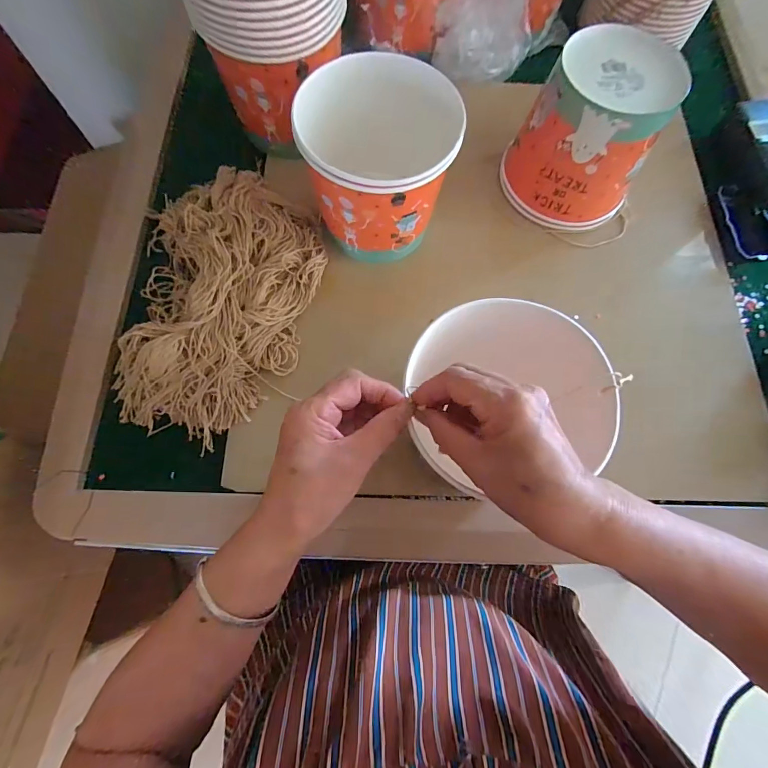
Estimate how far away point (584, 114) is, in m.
0.39
